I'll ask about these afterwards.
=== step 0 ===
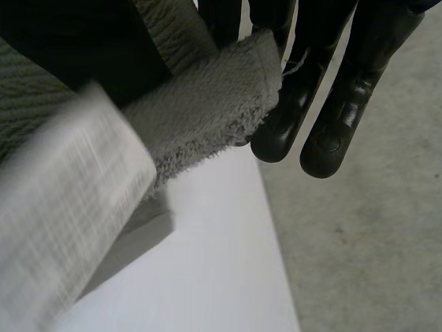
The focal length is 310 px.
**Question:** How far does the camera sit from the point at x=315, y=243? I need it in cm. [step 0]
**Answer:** 51.9 centimetres

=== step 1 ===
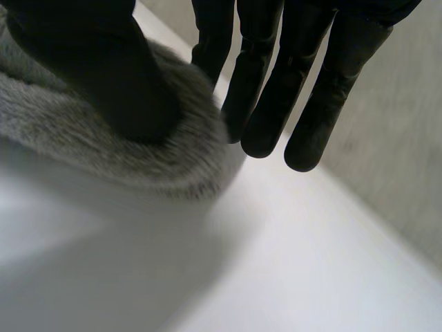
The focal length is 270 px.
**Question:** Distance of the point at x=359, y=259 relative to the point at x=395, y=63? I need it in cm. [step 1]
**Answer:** 36.9 centimetres

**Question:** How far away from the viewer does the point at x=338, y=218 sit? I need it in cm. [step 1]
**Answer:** 45.1 centimetres

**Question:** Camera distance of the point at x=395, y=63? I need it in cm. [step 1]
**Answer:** 50.7 centimetres

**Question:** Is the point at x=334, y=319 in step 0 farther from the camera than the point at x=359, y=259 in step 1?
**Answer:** yes

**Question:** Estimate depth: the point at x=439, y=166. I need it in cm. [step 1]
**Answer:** 48.7 centimetres

